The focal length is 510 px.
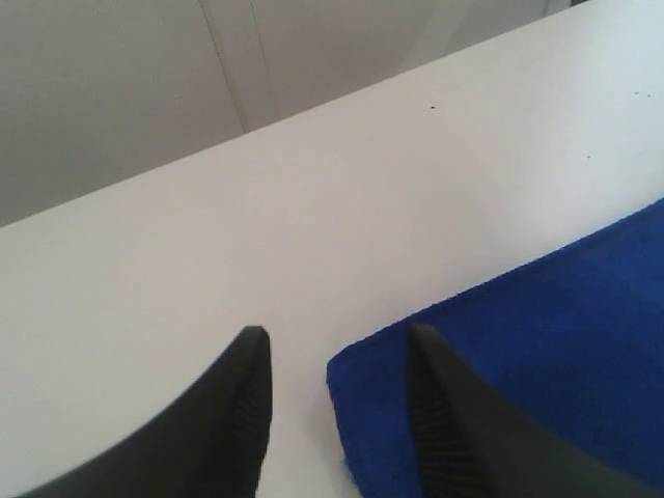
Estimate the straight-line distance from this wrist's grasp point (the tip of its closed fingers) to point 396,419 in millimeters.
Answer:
104

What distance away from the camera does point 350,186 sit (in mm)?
295

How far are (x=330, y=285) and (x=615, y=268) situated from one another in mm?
133

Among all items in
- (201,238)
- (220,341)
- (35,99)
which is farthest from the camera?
(35,99)

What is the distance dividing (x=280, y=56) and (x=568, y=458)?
61.9 cm

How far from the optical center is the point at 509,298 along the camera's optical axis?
23.4cm

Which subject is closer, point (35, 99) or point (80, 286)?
point (80, 286)

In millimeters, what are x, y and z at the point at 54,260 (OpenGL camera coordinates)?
(-153, -19, -285)

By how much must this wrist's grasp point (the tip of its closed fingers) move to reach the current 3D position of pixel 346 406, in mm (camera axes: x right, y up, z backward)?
(5, -44, -96)

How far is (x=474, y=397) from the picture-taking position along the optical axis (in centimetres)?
8.4

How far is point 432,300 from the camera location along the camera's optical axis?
244 mm

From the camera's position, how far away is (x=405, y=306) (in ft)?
0.80

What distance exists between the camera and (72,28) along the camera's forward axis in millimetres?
491

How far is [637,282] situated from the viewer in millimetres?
232

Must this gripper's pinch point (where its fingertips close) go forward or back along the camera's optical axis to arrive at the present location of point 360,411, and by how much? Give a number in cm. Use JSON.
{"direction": "forward", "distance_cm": 9.4}

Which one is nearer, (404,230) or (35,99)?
(404,230)

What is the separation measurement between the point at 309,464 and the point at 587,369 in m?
0.12

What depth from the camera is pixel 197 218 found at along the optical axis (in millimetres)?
292

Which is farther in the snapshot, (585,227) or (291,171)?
(291,171)

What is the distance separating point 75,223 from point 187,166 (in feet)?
0.24

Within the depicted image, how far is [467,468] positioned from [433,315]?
0.16m

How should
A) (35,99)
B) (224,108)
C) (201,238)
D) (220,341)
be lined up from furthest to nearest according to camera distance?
(224,108) → (35,99) → (201,238) → (220,341)

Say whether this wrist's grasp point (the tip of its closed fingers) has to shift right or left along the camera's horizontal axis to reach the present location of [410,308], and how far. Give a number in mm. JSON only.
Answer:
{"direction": "right", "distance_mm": 36}

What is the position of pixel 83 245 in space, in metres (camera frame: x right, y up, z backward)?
(-0.139, -0.011, -0.290)

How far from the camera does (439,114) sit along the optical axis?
32.3 centimetres

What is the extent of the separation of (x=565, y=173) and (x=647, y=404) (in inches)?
5.05

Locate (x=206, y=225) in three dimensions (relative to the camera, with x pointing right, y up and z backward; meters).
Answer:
(-0.070, 0.000, -0.288)
